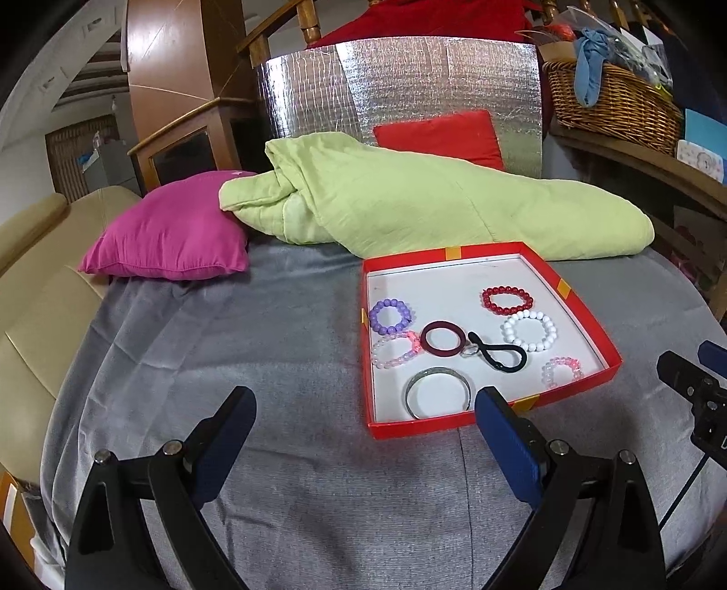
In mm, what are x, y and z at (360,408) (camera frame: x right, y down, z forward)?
(-2, 92, 253)

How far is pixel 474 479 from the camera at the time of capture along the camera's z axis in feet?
0.583

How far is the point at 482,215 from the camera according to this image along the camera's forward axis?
0.395 m

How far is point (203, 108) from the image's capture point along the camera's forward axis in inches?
22.66

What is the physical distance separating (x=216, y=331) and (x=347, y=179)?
31.4cm

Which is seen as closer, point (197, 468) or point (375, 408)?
point (197, 468)

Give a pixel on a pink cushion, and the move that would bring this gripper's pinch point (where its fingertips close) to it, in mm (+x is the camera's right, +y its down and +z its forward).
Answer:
(167, 236), offset (-371, -177, 292)

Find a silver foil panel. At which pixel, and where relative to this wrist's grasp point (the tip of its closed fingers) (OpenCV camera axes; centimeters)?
(400, 86), offset (12.6, -79.3, 57.6)

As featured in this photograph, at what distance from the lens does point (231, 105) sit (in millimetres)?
648

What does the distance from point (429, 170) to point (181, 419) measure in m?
0.497

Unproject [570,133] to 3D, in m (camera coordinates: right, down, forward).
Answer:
(0.686, -0.591, 0.584)

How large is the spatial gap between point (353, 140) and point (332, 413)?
1.788 ft

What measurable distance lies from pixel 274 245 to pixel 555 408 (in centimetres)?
50.8

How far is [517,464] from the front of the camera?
0.222ft

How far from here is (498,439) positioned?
3.31 inches

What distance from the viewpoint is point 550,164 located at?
2.642ft

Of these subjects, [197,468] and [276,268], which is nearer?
[197,468]

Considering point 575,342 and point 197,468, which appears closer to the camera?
point 197,468

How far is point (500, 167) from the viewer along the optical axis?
742 millimetres
